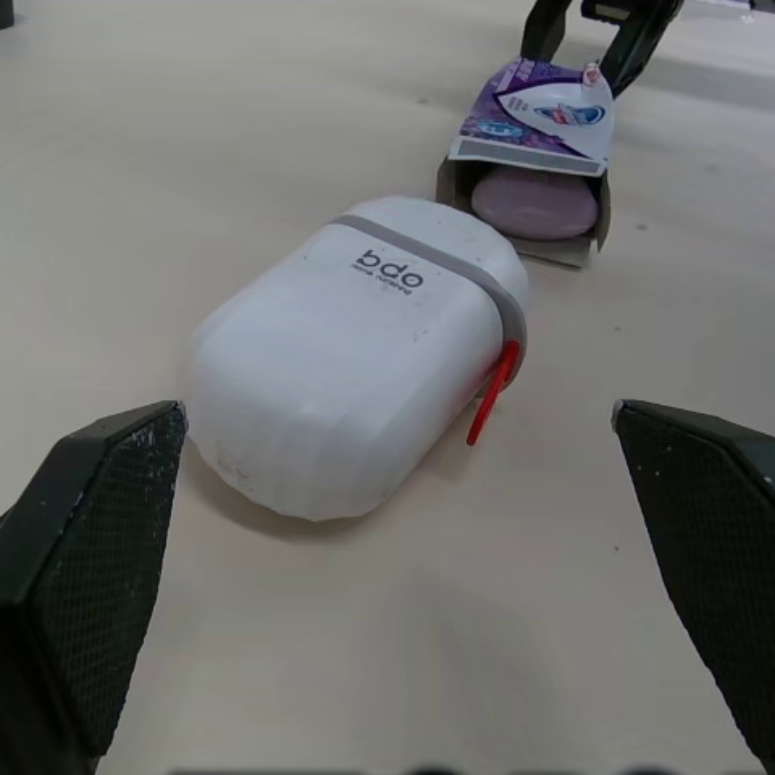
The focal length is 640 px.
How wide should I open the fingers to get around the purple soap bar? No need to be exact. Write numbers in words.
One inch.
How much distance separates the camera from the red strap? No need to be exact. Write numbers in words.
Six inches.
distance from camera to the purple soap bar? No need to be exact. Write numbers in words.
Nine inches.
